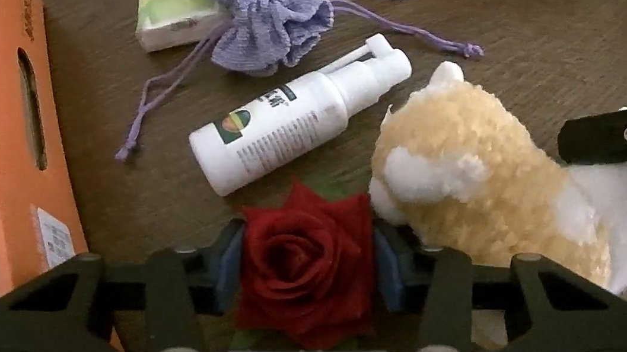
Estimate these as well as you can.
**Slicing the image top to bottom at a point between the white spray bottle at (296,114) and the green tissue pack, would the green tissue pack be in the left or right half?**
left

**Which of the white spray bottle at (296,114) or the green tissue pack does not have the other one to its left, from the camera's view?**
the green tissue pack

